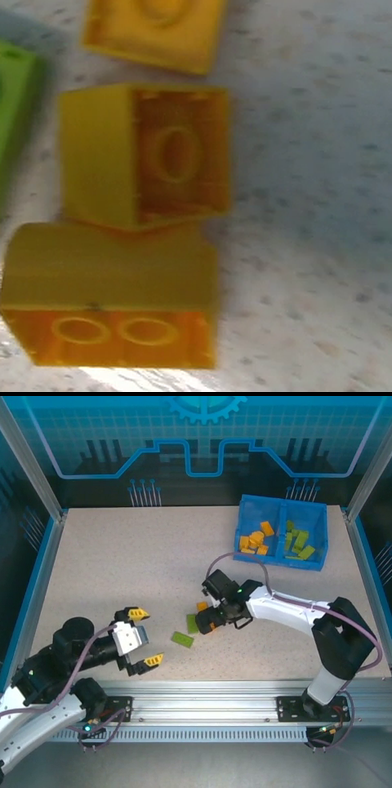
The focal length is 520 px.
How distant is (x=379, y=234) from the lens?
0.139 m

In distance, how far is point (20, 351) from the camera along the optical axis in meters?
0.148

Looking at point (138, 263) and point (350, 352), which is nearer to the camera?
point (138, 263)

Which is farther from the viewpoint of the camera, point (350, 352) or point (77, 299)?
point (350, 352)

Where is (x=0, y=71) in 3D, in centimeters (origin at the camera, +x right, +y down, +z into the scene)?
(-5.0, -3.2, 13.1)

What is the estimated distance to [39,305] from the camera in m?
0.107

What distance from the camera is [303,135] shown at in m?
0.137

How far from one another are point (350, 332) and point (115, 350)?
6.3 cm

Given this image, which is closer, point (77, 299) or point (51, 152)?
point (77, 299)

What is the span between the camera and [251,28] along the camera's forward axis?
134 mm

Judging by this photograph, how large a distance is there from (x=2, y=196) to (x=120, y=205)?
4.5 cm

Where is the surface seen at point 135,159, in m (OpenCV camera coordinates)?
(-0.013, -0.008, 0.111)

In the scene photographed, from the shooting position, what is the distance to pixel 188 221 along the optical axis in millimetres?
121

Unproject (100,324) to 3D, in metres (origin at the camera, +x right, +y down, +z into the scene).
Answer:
(-0.022, 0.029, 0.118)

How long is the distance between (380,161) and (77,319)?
0.278 feet

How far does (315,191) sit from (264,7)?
0.049m

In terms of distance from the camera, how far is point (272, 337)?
0.471ft

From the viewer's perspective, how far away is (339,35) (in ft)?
0.436

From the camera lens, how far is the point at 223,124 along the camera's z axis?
0.418ft

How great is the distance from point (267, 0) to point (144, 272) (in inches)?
2.96

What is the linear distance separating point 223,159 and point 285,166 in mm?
19
